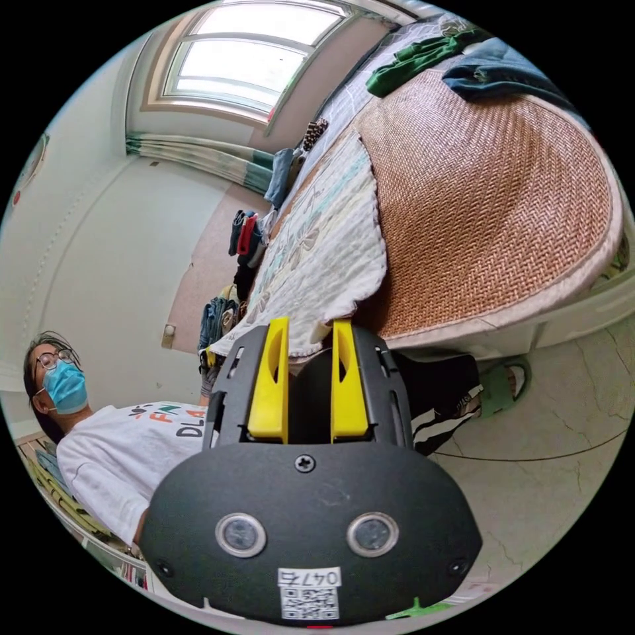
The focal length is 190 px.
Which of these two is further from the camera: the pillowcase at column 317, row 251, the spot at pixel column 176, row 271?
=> spot at pixel column 176, row 271
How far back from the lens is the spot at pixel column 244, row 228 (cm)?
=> 90.6
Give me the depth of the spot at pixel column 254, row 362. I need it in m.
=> 0.083
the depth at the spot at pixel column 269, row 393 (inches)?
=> 2.8
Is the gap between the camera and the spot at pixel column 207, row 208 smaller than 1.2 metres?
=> no
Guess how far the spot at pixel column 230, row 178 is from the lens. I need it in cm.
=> 171.2
